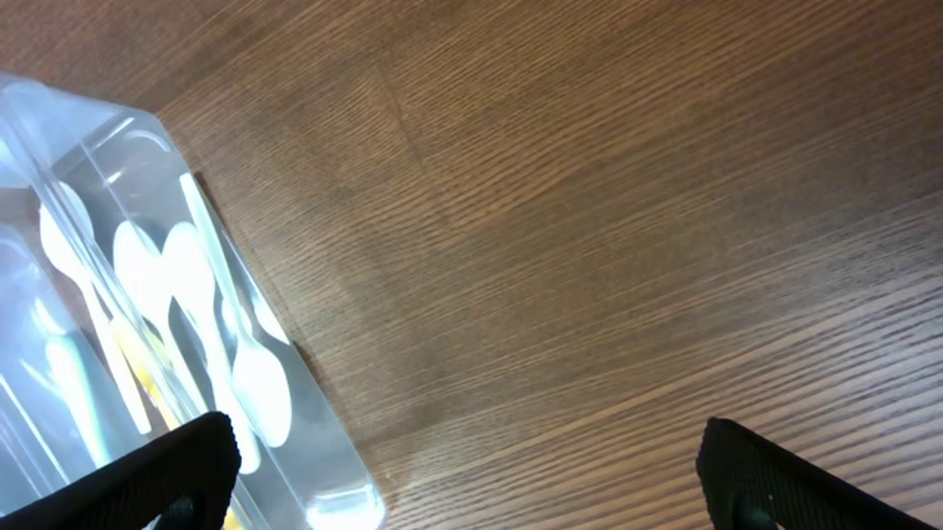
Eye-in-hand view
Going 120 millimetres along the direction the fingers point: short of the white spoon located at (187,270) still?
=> Yes
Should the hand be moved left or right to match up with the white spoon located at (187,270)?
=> Left
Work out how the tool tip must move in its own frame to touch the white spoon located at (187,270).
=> Left by 170 millimetres, down by 52 millimetres and forward by 187 millimetres
